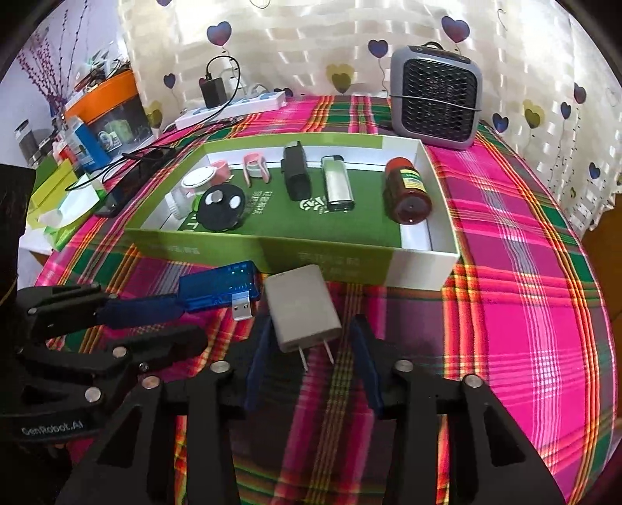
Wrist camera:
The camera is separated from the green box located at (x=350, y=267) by 13 centimeters.
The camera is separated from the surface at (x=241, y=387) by 7 centimeters.
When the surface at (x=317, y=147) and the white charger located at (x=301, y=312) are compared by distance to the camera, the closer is the white charger located at (x=301, y=312).
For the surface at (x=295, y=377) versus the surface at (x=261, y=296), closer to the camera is the surface at (x=295, y=377).
